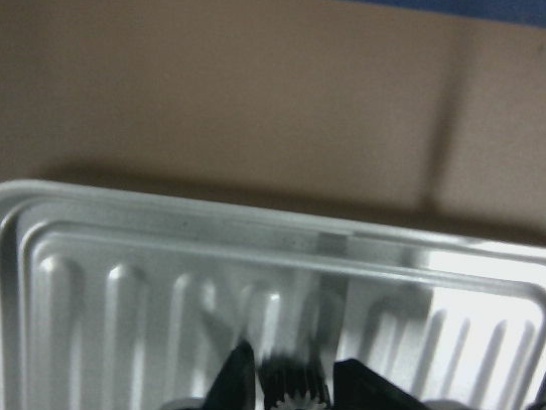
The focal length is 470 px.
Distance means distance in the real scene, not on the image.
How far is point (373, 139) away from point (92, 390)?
11.8 centimetres

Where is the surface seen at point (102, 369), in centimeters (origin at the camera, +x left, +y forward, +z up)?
(5.4, 14.7, -5.2)

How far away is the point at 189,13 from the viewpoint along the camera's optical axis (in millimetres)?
121

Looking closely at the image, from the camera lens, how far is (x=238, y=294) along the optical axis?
0.138 metres

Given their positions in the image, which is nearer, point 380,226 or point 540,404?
point 540,404

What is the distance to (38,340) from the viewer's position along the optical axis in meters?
0.146

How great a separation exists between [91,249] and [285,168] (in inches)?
2.44

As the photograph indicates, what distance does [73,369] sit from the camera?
5.78 inches

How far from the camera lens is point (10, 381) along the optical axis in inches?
5.96

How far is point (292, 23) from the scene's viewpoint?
123 mm

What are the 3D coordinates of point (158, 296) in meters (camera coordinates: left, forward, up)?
(0.034, 0.138, -0.027)

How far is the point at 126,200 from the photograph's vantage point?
0.132 meters

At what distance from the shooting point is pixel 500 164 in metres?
0.133

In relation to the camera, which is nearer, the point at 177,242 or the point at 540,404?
the point at 540,404

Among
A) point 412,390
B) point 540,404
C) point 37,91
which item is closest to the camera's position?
point 540,404

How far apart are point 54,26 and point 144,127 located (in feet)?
0.113

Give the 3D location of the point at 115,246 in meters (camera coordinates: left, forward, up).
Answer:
(0.046, 0.135, -0.012)

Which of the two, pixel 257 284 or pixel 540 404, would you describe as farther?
pixel 257 284

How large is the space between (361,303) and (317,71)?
0.068 m

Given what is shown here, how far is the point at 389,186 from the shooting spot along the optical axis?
135 millimetres

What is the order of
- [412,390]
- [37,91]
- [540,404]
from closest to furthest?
[540,404]
[37,91]
[412,390]

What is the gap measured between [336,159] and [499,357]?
80 mm

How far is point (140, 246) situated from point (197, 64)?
0.053 m
